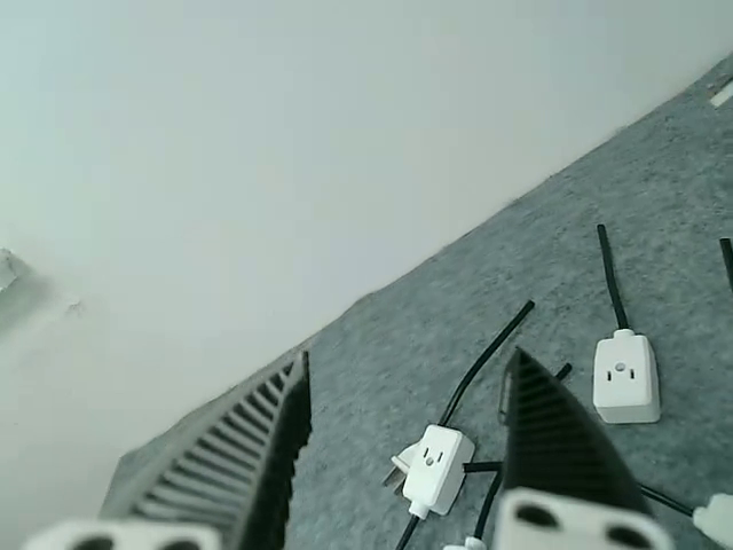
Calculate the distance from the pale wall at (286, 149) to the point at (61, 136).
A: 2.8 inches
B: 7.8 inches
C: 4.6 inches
B: 7.8 inches
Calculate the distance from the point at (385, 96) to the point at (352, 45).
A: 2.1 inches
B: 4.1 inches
A: 2.1 inches
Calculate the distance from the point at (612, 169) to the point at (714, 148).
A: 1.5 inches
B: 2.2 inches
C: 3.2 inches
C: 3.2 inches
